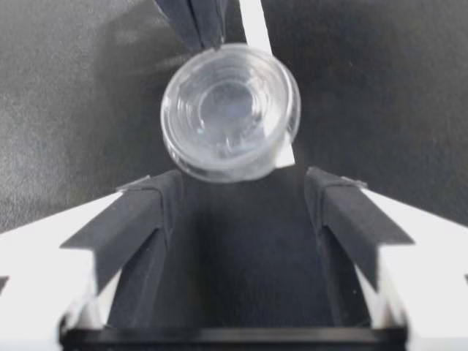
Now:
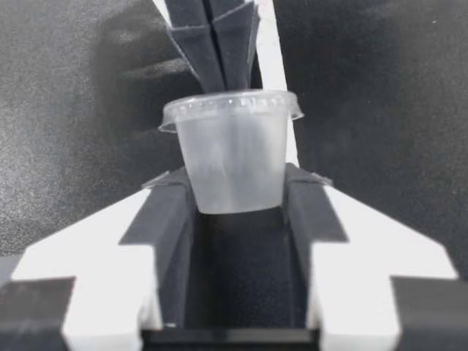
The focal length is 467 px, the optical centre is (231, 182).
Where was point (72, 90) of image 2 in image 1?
[74, 77]
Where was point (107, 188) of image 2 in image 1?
[110, 164]
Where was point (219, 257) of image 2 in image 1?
[218, 220]
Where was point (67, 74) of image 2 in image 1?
[69, 63]
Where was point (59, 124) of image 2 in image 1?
[63, 109]
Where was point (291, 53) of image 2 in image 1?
[277, 28]
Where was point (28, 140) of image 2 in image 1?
[35, 125]
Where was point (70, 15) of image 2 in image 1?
[69, 9]
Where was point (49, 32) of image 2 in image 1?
[50, 26]
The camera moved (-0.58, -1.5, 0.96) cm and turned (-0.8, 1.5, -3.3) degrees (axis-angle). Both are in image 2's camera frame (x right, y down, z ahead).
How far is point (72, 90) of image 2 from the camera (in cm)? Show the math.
Same point in image 1: (74, 77)
Lens distortion: small
Without the rotation = (74, 77) rotated by (0.8, -1.5, 3.3) degrees = (66, 60)
Shift in y = 60 - 90 = -30 px
Pixels from centre = 60 - 182 = -122 px
Depth = (focal length * move down - pixels from centre * move ahead) / shift = (467 * (-1.5) - (-122) * 0.96) / (-30) = (-700.5 - (-117.12)) / (-30) = -583.38 / (-30) = 19.4 cm
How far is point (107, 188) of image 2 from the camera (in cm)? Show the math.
Same point in image 1: (110, 164)
Lens distortion: small
Without the rotation = (110, 164) rotated by (0.8, -1.5, 3.3) degrees = (98, 150)
Shift in y = 150 - 188 = -38 px
Pixels from centre = 150 - 182 = -32 px
Depth = (focal length * move down - pixels from centre * move ahead) / shift = (467 * (-1.5) - (-32) * 0.96) / (-38) = (-700.5 - (-30.72)) / (-38) = -669.78 / (-38) = 17.6 cm
